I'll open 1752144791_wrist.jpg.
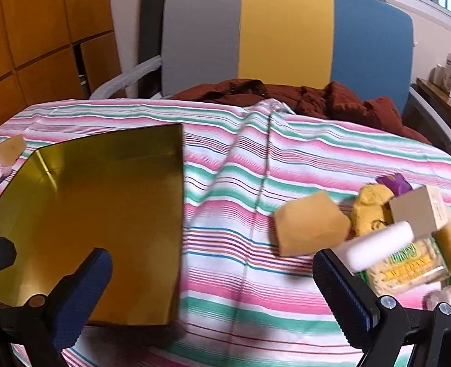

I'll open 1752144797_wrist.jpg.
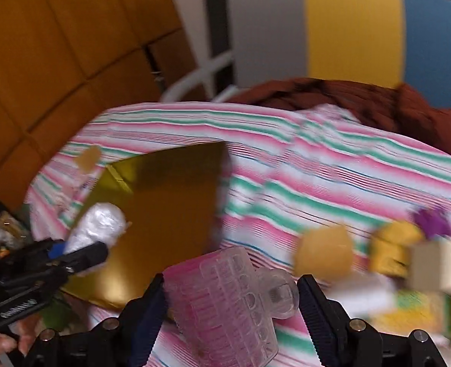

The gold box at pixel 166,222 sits 36.2 cm from the camera.
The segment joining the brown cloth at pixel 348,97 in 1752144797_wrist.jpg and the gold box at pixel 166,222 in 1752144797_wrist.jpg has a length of 70.2 cm.
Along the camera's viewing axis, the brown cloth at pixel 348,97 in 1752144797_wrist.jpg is 68.1 cm out.
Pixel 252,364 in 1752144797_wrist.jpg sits 7.7 cm from the camera.
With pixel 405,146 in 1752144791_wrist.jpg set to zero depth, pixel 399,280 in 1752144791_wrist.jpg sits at -21.6 cm.
